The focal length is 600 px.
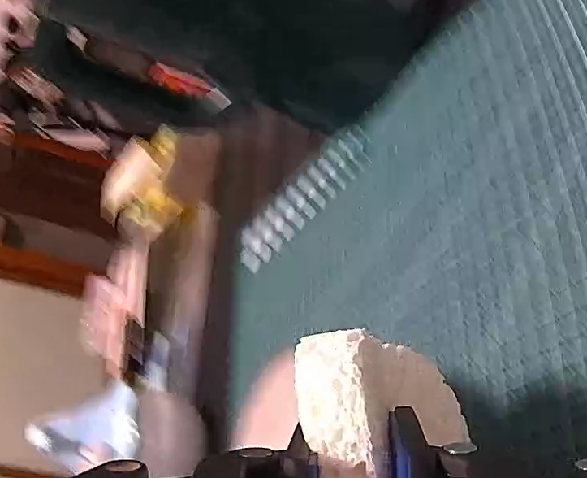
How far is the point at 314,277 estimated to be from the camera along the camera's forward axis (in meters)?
0.397

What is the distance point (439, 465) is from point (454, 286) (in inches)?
7.31

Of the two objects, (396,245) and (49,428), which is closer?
(396,245)

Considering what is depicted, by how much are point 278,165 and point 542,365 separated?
34.2 cm

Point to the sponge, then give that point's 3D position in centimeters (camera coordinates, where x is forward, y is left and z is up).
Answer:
[359,424], at (11.2, -1.2, -3.6)

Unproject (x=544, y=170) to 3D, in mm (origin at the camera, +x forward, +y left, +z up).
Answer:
(240, -105, 30)

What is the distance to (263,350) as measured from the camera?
1.441 feet

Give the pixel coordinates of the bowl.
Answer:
(261,408)

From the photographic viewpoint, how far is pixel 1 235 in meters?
2.942

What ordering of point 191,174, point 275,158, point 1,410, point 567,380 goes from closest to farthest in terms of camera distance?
point 567,380
point 275,158
point 191,174
point 1,410

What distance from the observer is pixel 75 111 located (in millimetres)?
2425

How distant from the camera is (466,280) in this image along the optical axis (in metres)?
0.266

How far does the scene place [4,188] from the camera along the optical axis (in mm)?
2724

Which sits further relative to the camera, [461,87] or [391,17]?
[391,17]

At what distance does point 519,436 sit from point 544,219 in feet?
0.291

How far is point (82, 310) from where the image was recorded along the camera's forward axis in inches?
80.58

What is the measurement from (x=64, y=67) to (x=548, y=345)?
0.377 metres

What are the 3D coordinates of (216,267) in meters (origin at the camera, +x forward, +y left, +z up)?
(0.582, 0.075, -0.026)

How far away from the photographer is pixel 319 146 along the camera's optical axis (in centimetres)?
45.5
